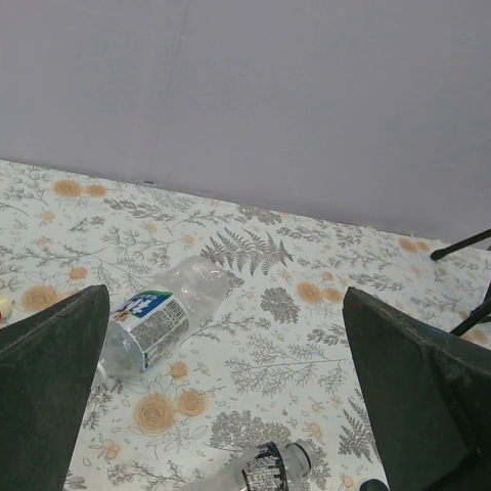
Taken left-right from the claw, the blue-and-white label located at (162, 319) is located 0.068 metres to the left.
Counting only the direction the gripper points, the blue-and-white label located at (162, 319) is ahead of the jaw tips by 0.122 metres.
